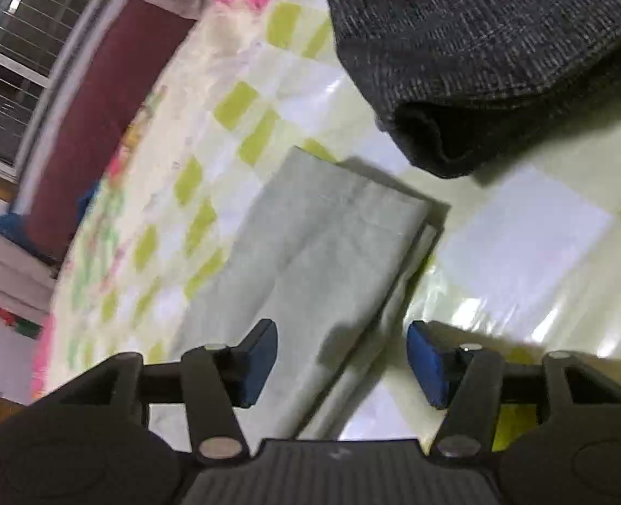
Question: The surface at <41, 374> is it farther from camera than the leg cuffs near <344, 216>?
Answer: yep

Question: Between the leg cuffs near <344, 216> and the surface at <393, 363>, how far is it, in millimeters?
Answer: around 66 mm

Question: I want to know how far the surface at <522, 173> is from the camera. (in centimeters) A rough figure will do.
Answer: around 14 cm

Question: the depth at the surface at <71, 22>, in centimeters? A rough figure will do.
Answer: around 170 cm

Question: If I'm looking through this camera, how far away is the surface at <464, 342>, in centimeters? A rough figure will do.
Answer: around 13 cm

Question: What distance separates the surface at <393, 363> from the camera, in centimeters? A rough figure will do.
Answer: around 15 cm

